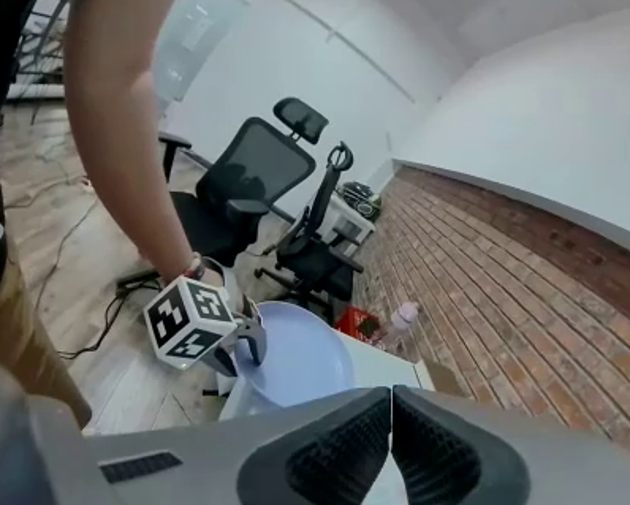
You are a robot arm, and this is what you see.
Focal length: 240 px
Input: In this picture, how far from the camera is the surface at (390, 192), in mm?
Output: 2659 millimeters, roughly.
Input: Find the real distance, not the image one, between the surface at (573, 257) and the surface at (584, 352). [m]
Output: Straight line: 0.331 meters.
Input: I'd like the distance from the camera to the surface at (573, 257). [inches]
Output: Roughly 18.8 inches.
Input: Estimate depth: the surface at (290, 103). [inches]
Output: Close to 58.8 inches.
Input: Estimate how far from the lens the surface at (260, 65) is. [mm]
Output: About 2712 millimeters.
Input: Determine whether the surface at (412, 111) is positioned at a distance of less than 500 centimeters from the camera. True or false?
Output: True
